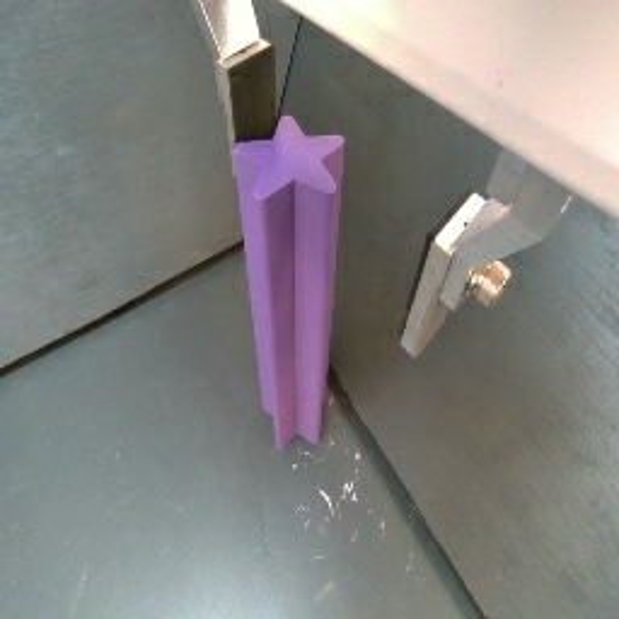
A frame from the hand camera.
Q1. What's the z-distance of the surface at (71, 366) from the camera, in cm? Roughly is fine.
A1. 27 cm

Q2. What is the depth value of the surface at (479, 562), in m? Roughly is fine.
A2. 0.19 m

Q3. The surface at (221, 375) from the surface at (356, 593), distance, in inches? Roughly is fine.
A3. 5 in

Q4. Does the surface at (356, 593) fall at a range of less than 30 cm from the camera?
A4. yes

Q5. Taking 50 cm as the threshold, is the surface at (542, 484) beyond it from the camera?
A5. no

